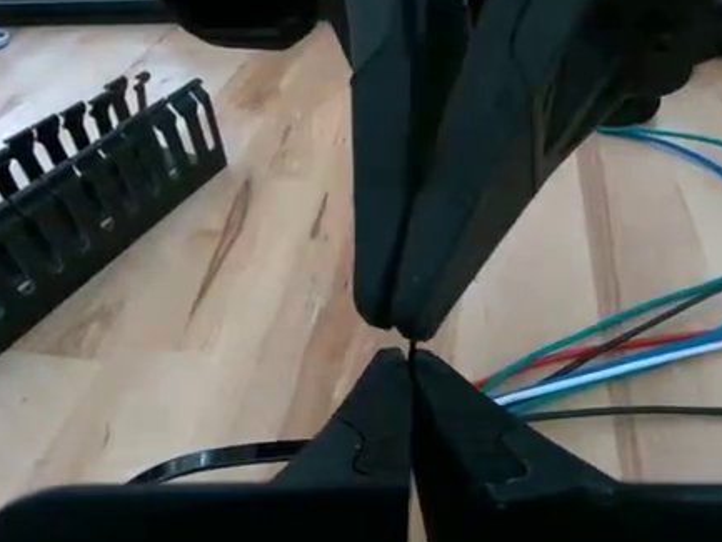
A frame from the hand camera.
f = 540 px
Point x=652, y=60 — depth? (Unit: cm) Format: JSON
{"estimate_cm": 10.9}
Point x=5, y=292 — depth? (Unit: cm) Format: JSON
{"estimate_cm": 20.0}
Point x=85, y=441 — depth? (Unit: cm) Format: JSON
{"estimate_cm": 17.4}
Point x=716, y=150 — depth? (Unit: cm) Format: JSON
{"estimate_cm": 27.4}
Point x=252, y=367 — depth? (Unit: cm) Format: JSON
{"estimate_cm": 19.3}
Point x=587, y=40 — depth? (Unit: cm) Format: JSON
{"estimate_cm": 9.3}
